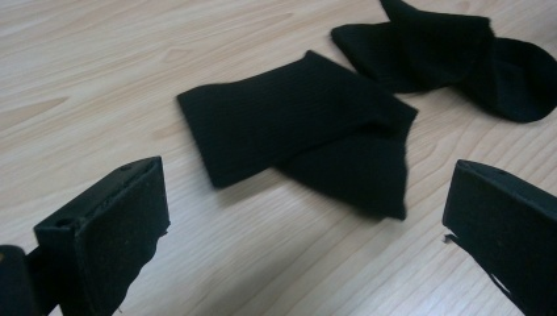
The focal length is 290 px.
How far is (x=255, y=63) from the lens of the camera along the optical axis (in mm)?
204

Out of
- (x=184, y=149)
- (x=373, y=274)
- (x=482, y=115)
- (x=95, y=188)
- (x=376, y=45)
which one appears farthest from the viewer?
(x=376, y=45)

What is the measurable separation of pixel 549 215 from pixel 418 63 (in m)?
0.17

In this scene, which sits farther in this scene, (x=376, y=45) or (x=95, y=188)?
(x=376, y=45)

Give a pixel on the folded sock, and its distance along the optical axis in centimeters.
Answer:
(296, 132), 16.9 centimeters

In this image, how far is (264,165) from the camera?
0.16 metres

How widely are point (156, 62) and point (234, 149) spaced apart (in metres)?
0.09

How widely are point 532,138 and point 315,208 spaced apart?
16.2 centimetres

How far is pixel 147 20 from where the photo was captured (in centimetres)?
21.7

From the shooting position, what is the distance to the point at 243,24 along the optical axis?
22.4cm

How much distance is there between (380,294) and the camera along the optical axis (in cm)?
13.5

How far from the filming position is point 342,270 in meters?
0.14

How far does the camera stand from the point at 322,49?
21.7 centimetres

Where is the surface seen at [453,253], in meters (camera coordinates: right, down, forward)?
(0.093, 0.050, 0.148)

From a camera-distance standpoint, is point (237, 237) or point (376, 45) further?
point (376, 45)

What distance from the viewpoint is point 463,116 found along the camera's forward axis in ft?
0.64

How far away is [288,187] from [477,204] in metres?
0.10

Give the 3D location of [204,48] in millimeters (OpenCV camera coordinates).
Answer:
(-53, -80, 208)
